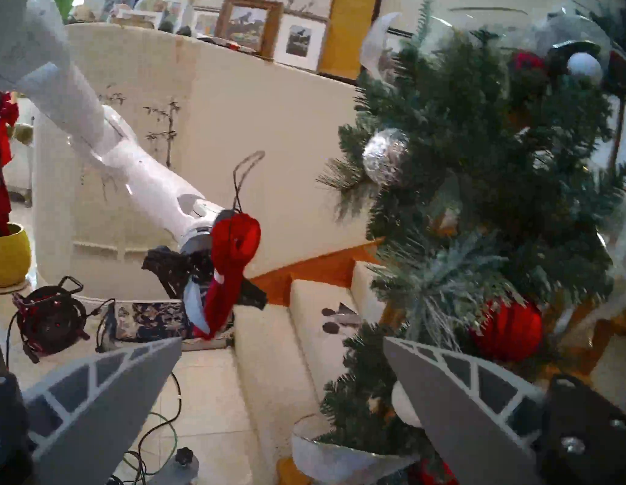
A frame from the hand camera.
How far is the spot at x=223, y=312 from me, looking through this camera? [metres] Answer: 0.238 metres
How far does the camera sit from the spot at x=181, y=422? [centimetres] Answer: 107.4 centimetres
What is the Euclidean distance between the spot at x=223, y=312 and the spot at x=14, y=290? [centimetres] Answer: 212.0 centimetres
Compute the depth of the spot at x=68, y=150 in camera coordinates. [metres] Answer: 1.223 metres
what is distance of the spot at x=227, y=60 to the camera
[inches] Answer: 53.7 inches
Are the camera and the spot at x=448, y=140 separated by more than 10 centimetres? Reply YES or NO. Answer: YES
